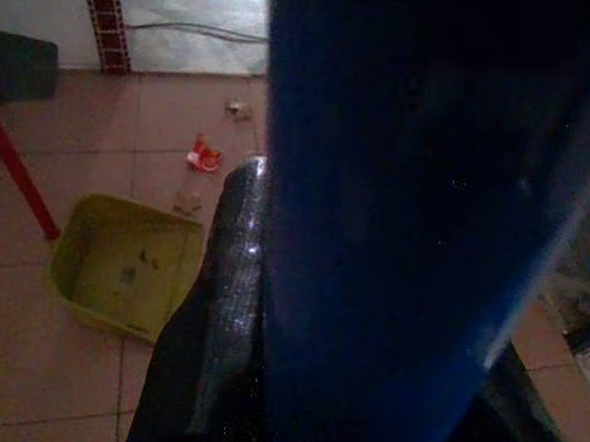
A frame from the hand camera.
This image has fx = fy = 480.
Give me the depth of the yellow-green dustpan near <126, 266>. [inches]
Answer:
35.3 in
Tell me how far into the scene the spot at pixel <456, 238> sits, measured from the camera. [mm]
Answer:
49 mm
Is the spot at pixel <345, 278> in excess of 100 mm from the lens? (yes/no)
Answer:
no
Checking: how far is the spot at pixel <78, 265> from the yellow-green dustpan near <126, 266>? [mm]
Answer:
85 mm
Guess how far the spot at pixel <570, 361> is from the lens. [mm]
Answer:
960 mm
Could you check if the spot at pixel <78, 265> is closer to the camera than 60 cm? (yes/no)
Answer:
no
